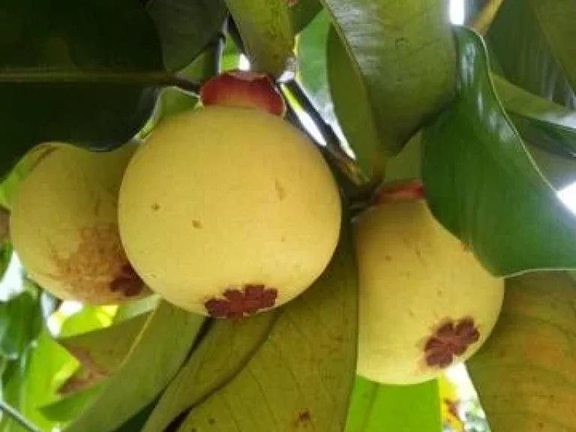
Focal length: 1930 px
What depth would a depth sensor at the camera report for the reddish calyx at x=243, y=91? A rough figure will do. Answer in a sentence.
Answer: It's roughly 52 centimeters from the lens.
Is the yellow-green fruit at x=228, y=211 in excess of 20 centimeters from the lens?
Answer: yes
I need to know: is the green twig at x=316, y=118 over 30 centimeters from the camera?
Answer: yes
Estimate the true distance between the spot at x=196, y=367 and the green twig at x=316, y=118. A rough figure will do. Answer in a sentence.
Answer: It's about 9 centimeters.
Give me the range from the camera to the blurred background leaf at x=394, y=407. A rough figure will do. Tell me briefly.
Answer: Somewhere near 65 centimeters.
How far away from the viewer does the spot at x=275, y=286 sit? A rough figure will do. Tell me briefly.
Answer: Estimated at 50 centimeters.
Let me know the depth of the spot at x=196, y=367. A rough figure will do. Tell me briefly.
Answer: 54 centimeters or so.
